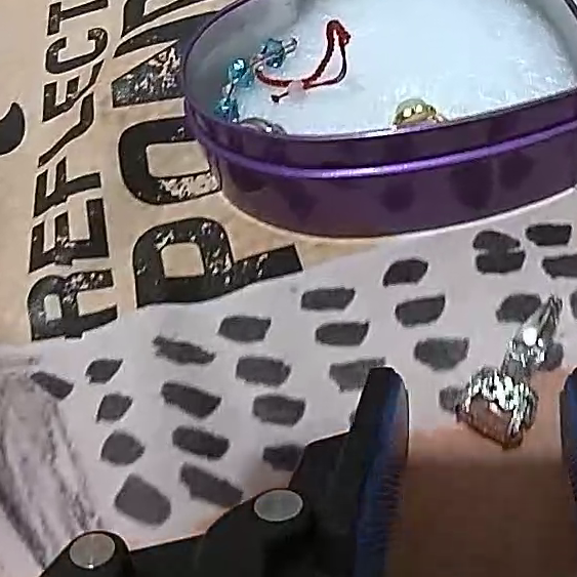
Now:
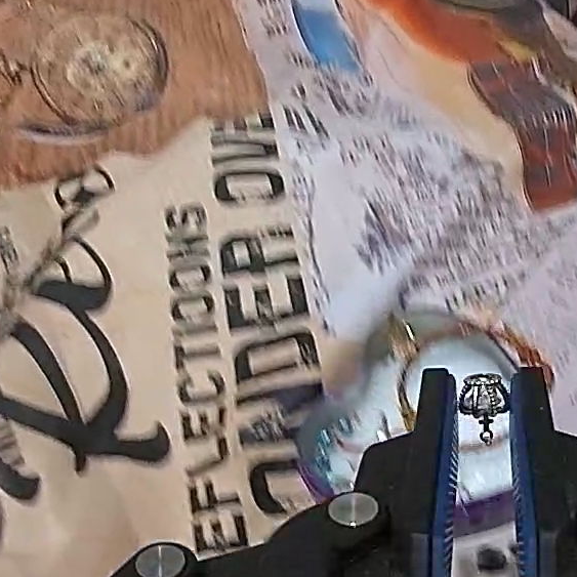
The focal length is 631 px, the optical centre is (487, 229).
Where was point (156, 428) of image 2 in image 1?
[10, 111]
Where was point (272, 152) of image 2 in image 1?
out of view
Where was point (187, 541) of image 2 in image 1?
[20, 251]
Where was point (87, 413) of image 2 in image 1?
out of view
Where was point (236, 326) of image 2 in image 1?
out of view
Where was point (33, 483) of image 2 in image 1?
out of view
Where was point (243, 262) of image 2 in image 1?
out of view
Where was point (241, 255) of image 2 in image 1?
out of view
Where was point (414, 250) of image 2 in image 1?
out of view
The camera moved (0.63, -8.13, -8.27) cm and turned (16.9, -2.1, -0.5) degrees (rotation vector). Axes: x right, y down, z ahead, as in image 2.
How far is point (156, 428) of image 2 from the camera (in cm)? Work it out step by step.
Same point in image 1: (10, 111)
Lens distortion: too large to triangulate
Depth by eye ≈ 24.3 cm
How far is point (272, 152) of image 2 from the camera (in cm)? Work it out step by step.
Same point in image 1: out of view, so can't triangulate
Depth by eye ≈ 36.4 cm
